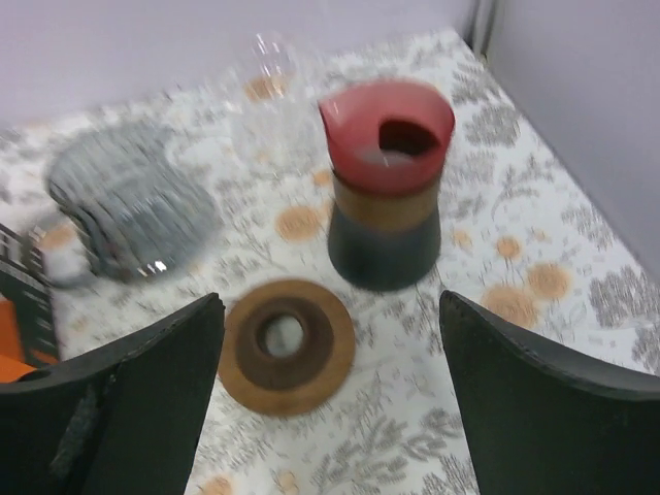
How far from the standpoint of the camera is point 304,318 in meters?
0.288

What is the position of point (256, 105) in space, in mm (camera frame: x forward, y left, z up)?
(443, 86, 161)

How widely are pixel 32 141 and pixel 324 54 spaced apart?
13.56 inches

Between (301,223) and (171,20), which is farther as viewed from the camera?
(171,20)

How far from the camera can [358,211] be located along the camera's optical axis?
0.244m

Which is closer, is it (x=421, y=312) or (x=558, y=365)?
(x=558, y=365)

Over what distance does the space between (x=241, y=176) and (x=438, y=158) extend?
226 mm

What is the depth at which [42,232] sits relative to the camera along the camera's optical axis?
1.217 feet

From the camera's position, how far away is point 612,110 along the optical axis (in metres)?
0.330

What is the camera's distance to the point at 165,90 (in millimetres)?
468

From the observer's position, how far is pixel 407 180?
8.59 inches

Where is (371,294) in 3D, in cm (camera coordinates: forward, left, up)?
(31.2, -2.9, -3.3)

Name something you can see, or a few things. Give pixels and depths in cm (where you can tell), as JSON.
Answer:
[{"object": "dark carafe", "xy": [387, 222], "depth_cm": 24.5}, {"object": "brown wooden ring", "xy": [324, 347]}, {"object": "clear glass", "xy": [270, 87]}]

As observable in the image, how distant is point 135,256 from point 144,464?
0.247 m

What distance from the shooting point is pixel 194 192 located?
338 mm

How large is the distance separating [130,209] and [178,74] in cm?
24.4

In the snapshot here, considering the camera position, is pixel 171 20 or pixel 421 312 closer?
pixel 421 312

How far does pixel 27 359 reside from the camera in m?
0.263
